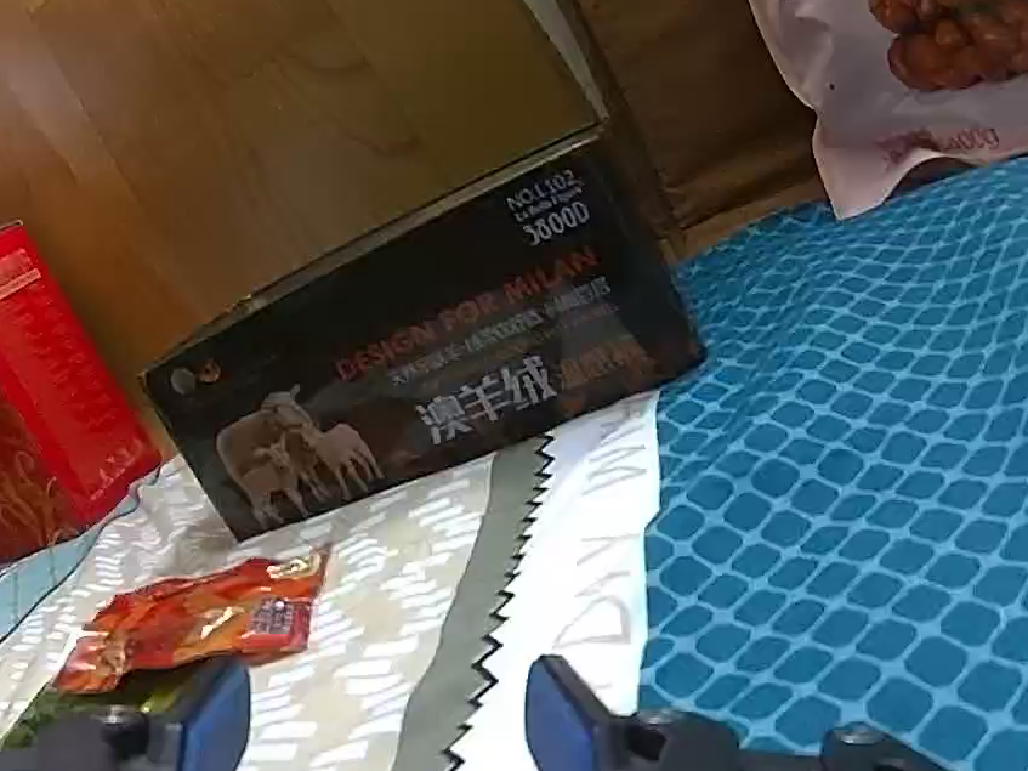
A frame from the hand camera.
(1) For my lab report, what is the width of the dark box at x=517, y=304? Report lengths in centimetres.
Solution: roughly 7.9 cm
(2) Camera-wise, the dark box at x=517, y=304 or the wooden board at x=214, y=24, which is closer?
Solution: Closer: the dark box
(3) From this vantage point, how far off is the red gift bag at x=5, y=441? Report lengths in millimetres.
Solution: Depth: 503 mm.
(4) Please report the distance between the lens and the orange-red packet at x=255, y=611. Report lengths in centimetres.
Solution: Maybe 26.7 cm.
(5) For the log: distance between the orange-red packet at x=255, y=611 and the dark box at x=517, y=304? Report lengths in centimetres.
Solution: My estimate is 12.0 cm.
